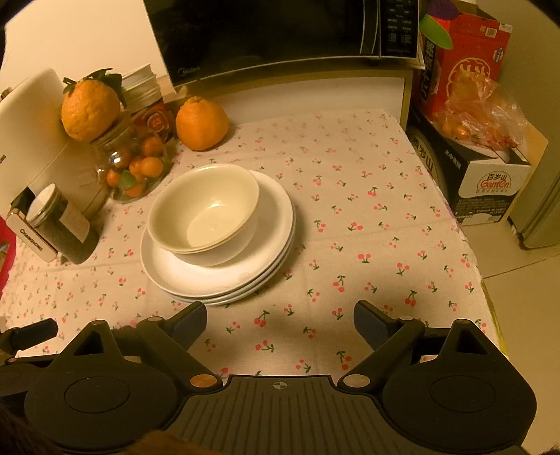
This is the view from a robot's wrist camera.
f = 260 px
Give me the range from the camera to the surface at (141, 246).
approximately 262 mm
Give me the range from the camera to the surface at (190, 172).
approximately 271 mm
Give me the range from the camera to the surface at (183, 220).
approximately 274 mm
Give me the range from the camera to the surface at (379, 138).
approximately 392 mm
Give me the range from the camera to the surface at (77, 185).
approximately 328 mm
